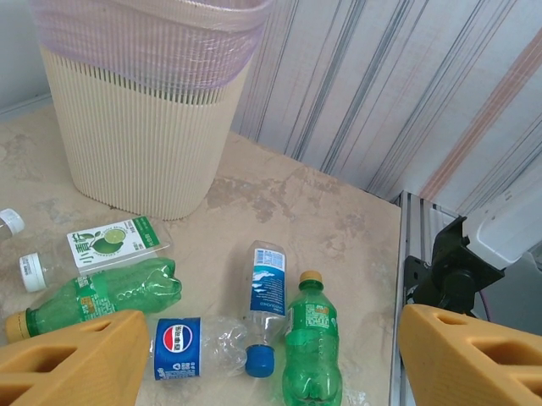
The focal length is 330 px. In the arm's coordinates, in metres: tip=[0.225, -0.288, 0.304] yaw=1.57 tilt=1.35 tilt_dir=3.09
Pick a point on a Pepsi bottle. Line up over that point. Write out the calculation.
Pepsi bottle: pixel (182, 347)
Going straight down, the gripper lands: below the picture
Offset right in the picture ~ -0.026 m
Offset up in the picture ~ 0.099 m
Picture right, in the arm's axes = (cos(yaw), sin(yaw)) = (cos(1.57), sin(1.57)) = (0.001, 1.000)
Picture up, in the arm's axes = (-sin(yaw), cos(yaw)) = (-1.000, 0.001)
Move = offset right * picture right + offset up * picture up = -0.026 * (0.001, 1.000) + 0.099 * (-1.000, 0.001) = (-0.099, -0.026) m
New position = tip + move = (0.225, -0.288) + (-0.099, -0.026) = (0.126, -0.314) m
Length of the move = sqrt((-0.099)**2 + (-0.026)**2) = 0.102 m
Lined up already (within 0.02 m)? 0.102 >= 0.02, so no
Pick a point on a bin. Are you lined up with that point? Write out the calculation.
Bin: pixel (135, 144)
Going straight down, the gripper lands: below the picture
Offset right in the picture ~ -0.130 m
Offset up in the picture ~ 0.298 m
Picture right, in the arm's axes = (cos(yaw), sin(yaw)) = (cos(1.57), sin(1.57)) = (0.001, 1.000)
Picture up, in the arm's axes = (-sin(yaw), cos(yaw)) = (-1.000, 0.001)
Move = offset right * picture right + offset up * picture up = -0.130 * (0.001, 1.000) + 0.298 * (-1.000, 0.001) = (-0.298, -0.130) m
New position = tip + move = (0.225, -0.288) + (-0.298, -0.130) = (-0.073, -0.418) m
Length of the move = sqrt((-0.298)**2 + (-0.130)**2) = 0.325 m
Lined up (within 0.02 m)? 0.325 >= 0.02, so no
